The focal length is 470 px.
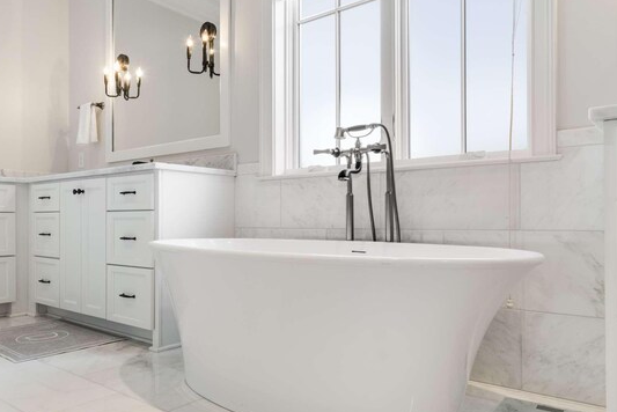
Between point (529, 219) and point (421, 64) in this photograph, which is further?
point (421, 64)

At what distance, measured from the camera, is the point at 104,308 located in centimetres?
262

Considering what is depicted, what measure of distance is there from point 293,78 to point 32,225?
2052 mm

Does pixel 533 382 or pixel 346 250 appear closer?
pixel 533 382

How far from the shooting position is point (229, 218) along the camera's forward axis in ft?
9.07

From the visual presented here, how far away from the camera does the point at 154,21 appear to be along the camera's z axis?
3.32m

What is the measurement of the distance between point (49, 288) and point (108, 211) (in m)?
0.90

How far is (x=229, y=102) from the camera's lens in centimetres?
284

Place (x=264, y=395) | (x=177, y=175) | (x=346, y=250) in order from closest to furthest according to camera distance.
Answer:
(x=264, y=395)
(x=346, y=250)
(x=177, y=175)

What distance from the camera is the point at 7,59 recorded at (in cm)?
363

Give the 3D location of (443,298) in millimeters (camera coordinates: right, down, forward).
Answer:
(359, 244, 1237)

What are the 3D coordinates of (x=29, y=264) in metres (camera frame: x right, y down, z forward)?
(-1.92, 0.40, 3.28)

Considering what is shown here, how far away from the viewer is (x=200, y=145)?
2.96 m

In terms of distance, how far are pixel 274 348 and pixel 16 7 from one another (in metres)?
3.65

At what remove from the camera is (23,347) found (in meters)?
2.42

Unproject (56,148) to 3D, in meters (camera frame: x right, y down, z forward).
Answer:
(-2.07, -0.47, 3.92)

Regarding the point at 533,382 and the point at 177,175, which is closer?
the point at 533,382

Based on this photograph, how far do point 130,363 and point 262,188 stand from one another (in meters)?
1.11

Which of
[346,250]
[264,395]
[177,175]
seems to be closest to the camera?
[264,395]

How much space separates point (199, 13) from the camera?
302cm

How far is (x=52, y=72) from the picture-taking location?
391 cm

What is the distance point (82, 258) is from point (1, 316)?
3.21 ft

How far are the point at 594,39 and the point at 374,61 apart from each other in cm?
105
